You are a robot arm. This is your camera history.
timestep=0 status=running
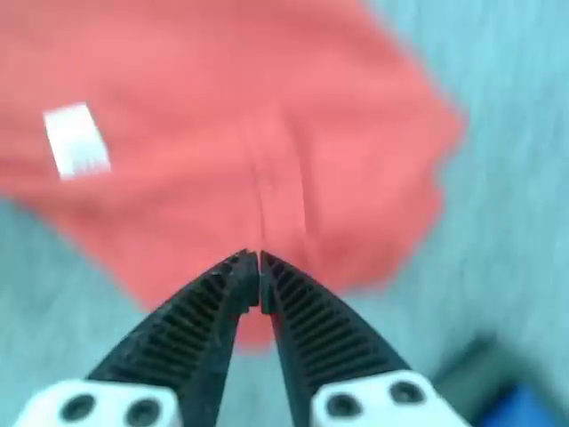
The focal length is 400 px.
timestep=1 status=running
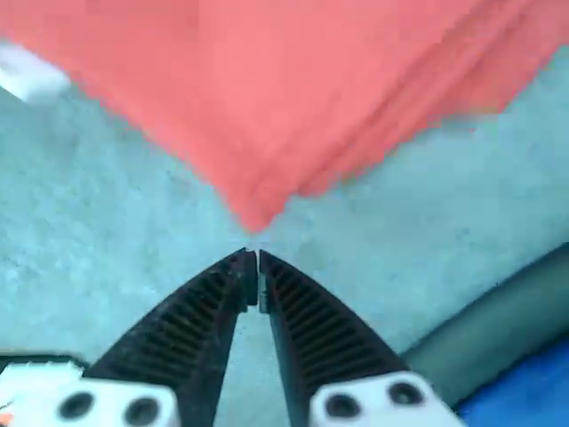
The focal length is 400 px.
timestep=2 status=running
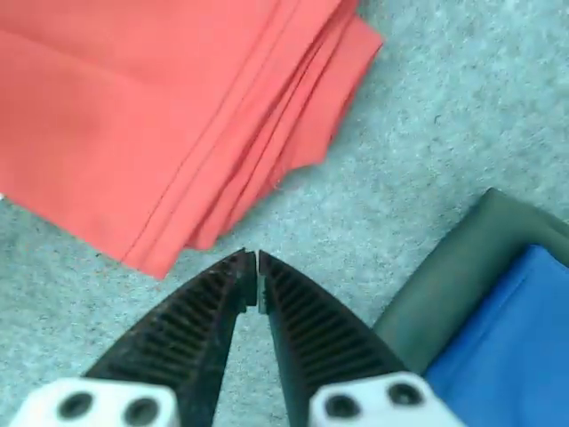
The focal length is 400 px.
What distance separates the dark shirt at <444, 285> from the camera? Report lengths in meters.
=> I'd estimate 0.192 metres.
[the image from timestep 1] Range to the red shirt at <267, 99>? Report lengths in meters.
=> It's roughly 0.145 metres from the lens.
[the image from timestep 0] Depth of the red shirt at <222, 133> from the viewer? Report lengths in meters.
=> 0.174 metres, roughly.
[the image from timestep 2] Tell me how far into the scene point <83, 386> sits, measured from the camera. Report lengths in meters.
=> The depth is 0.075 metres.
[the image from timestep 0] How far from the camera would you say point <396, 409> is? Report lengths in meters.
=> That's 0.073 metres.
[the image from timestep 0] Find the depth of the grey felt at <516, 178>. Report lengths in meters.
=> The depth is 0.196 metres.
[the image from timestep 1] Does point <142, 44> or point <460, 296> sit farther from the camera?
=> The more distant is point <460, 296>.
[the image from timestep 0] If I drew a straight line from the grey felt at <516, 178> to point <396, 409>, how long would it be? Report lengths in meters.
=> approx 0.162 metres
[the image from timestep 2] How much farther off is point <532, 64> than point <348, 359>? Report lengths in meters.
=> I'd say 0.075 metres.
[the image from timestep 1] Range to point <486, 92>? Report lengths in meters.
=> I'd say 0.134 metres.
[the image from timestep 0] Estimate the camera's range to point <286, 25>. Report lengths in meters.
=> It's 0.166 metres away.
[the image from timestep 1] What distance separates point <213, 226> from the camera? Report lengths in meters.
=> It's roughly 0.179 metres from the lens.
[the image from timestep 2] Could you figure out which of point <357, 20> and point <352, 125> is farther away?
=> Point <352, 125> lies farther out.
